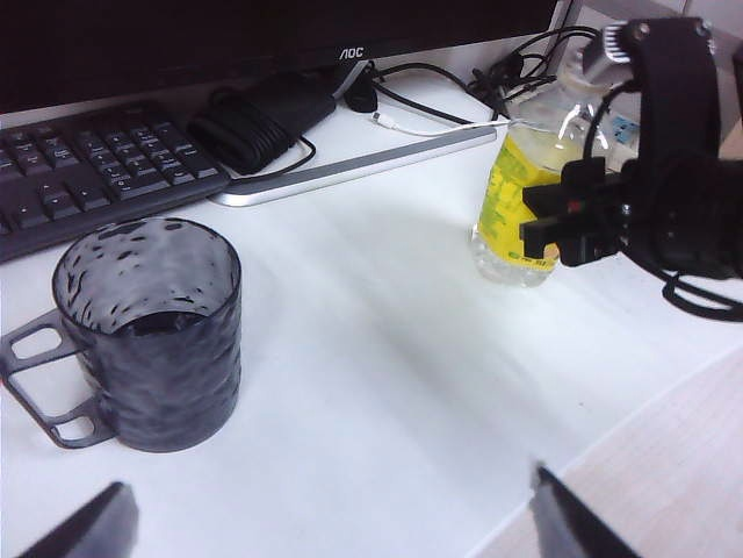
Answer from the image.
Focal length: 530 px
<question>How far off is the power adapter located at (x=260, y=112) from whoever took this picture? Report lengths in centimeters. Round it.</question>
<answer>46 cm</answer>
<question>Sideways, where's the cup located at (x=152, y=337) compared to the fingertips? Report lengths in centimeters. Round it.</question>
<answer>8 cm left</answer>
<question>Check: the power adapter located at (x=260, y=112) lies to the left of the end effector? Yes or no?</question>
<answer>Yes</answer>
<question>Check: the keyboard located at (x=83, y=162) lies to the left of the end effector? Yes or no?</question>
<answer>Yes</answer>
<question>In gripper-forward terms, how far away is the cup located at (x=152, y=337) from the tips? Report lengths in centimeters. Round it.</question>
<answer>11 cm</answer>
<question>How far does the arm still need to advance before the fingertips are even with the keyboard located at (x=83, y=162)? Report lengths in centimeters. Round it.</question>
<answer>32 cm</answer>
